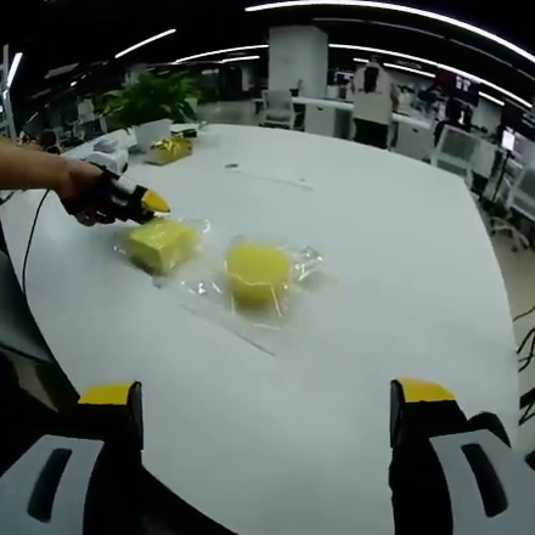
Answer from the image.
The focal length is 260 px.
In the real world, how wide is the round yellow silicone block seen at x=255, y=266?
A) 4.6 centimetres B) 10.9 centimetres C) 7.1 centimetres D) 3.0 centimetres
C
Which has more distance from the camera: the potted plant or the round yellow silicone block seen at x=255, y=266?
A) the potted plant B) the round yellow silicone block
A
